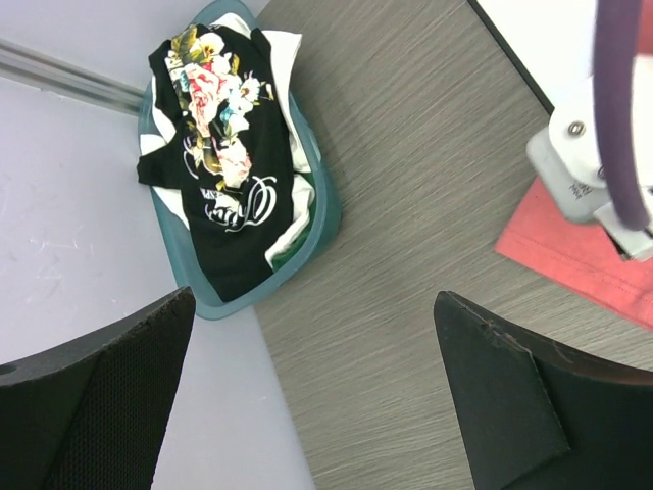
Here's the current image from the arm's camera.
**Question:** Are my fingertips within 800 mm of the teal basket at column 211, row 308?
**Answer:** yes

